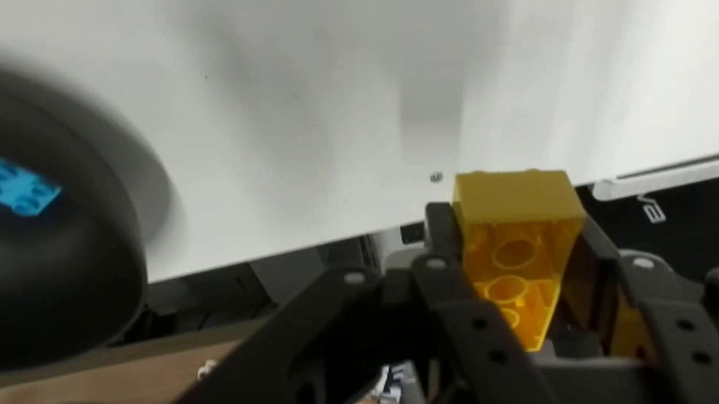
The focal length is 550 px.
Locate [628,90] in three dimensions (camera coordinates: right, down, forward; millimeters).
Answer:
(150, -62, 293)

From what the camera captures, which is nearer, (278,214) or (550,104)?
(550,104)

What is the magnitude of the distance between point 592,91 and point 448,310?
236mm

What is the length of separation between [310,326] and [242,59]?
0.179 meters

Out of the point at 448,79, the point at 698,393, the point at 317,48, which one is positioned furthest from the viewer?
the point at 448,79

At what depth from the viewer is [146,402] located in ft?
2.167

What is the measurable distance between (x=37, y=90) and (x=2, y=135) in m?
0.045

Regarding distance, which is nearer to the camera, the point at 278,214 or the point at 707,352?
the point at 707,352

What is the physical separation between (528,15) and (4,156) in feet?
0.730

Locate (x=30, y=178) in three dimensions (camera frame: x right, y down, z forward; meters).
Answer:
(-0.148, -0.010, 0.261)

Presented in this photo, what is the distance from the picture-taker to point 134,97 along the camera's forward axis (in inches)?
10.24

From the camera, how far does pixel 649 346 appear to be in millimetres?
93

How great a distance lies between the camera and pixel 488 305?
0.100m

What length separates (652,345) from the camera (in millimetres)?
90

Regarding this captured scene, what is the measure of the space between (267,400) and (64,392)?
2.105 ft

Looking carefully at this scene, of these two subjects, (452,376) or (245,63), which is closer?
(452,376)

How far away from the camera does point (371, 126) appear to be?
0.291 metres

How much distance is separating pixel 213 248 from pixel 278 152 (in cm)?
8.9

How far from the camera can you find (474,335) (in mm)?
92

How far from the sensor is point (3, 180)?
0.852 feet

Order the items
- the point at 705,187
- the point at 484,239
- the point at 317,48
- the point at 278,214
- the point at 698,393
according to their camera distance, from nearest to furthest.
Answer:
the point at 698,393 → the point at 484,239 → the point at 317,48 → the point at 278,214 → the point at 705,187

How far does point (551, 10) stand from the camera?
0.823ft

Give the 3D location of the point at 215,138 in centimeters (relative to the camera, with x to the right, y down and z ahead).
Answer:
(-7.2, -3.2, 28.4)
